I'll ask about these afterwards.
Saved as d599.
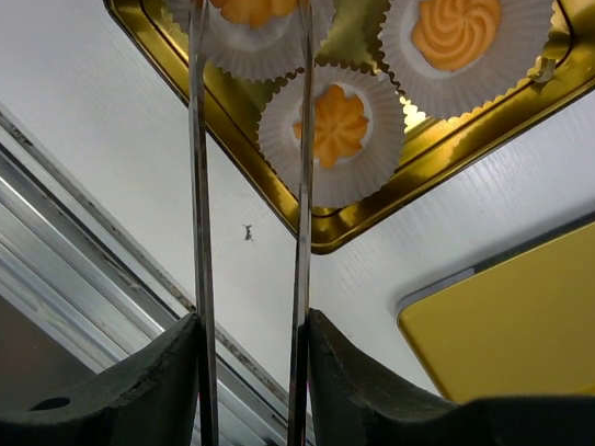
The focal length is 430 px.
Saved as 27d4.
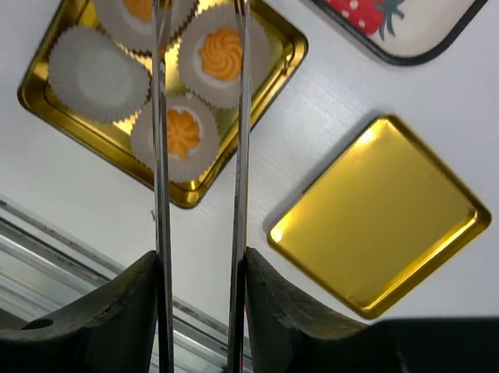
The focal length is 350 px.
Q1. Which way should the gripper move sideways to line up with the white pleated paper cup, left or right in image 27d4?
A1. left

